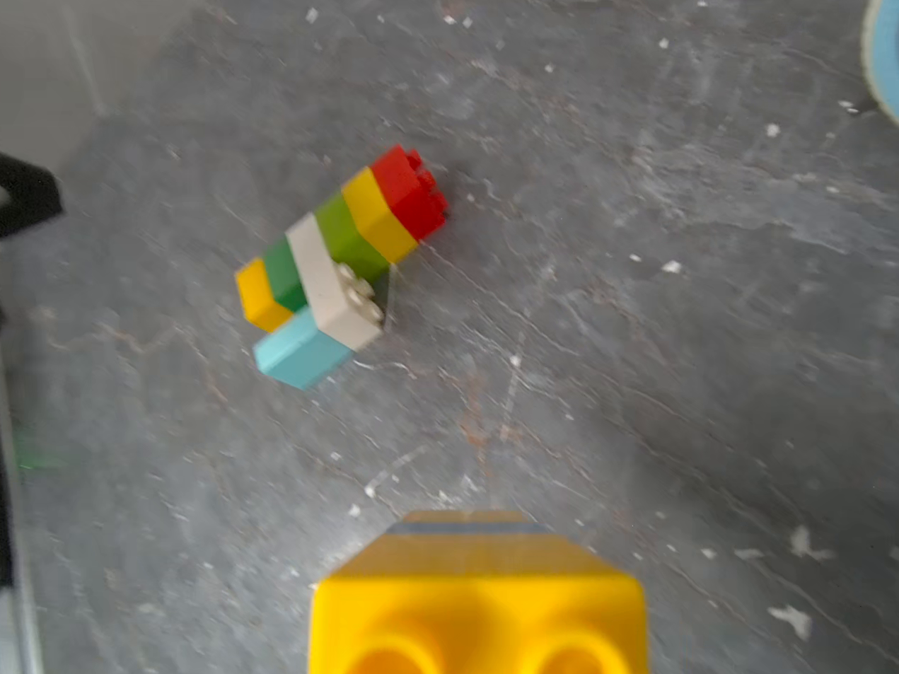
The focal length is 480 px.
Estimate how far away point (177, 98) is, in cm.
38.5
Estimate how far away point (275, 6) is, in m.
0.366
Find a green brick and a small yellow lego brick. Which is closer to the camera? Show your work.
Green brick: pixel (351, 248), depth ≈ 24.2 cm
Small yellow lego brick: pixel (478, 637), depth ≈ 5.5 cm
Comparison: 5.5 < 24.2
Closer to the camera: small yellow lego brick
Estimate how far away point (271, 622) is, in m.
0.234
